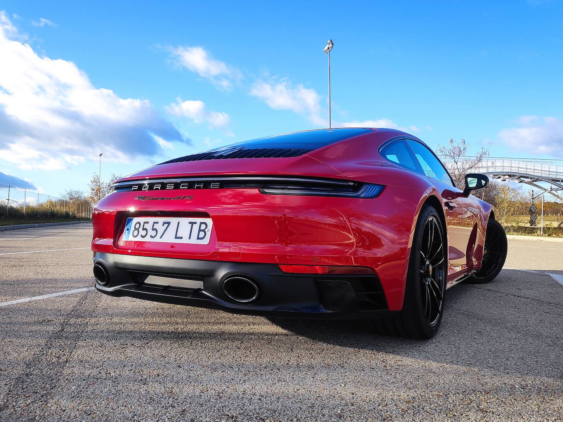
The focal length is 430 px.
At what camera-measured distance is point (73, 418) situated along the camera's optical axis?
1521mm

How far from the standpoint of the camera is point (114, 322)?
281 centimetres

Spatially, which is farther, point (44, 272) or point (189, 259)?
point (44, 272)

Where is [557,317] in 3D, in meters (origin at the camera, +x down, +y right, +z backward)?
(0.79, 2.05, -3.15)

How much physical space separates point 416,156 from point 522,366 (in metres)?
1.65

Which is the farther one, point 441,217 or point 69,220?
point 69,220

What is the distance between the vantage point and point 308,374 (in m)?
1.97

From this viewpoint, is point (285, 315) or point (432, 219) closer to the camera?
point (285, 315)

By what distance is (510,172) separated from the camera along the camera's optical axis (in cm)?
4284

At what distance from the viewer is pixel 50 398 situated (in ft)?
5.48

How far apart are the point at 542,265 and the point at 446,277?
493 centimetres

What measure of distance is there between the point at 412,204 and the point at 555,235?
25547 millimetres

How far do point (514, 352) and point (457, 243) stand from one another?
122cm

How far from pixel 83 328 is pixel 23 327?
370 mm

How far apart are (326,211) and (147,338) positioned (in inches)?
52.1

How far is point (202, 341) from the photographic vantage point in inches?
96.3

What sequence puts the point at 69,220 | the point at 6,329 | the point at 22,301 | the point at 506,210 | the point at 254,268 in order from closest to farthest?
the point at 254,268 → the point at 6,329 → the point at 22,301 → the point at 506,210 → the point at 69,220

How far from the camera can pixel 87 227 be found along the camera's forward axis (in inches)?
883

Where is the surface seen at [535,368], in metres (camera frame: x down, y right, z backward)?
(0.77, 1.24, -2.08)

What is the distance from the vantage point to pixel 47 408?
159cm

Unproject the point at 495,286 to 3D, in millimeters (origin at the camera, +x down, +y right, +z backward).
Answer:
(813, 2305, -4590)

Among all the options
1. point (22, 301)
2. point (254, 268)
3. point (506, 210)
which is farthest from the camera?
point (506, 210)

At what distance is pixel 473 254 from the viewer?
396 cm
